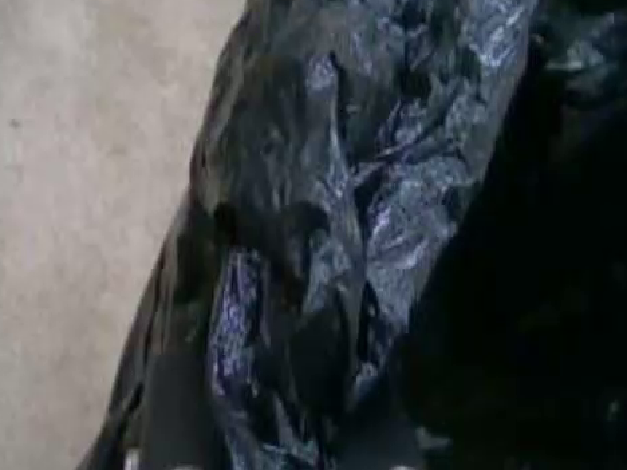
the black liner at pixel (358, 177) observed depth: 11.6 centimeters
sensor-to-spot at (358, 346) distance: 10.5 centimeters
farther object (the spot at (71, 272) | the spot at (192, 371)): The spot at (71, 272)
less depth (the spot at (63, 157) vs the spot at (338, 192)): The spot at (338, 192)
